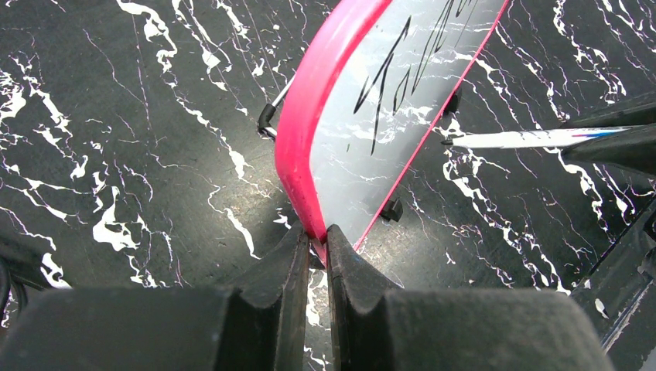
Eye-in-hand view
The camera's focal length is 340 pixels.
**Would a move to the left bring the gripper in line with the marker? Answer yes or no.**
No.

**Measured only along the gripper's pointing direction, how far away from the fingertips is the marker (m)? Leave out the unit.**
0.066

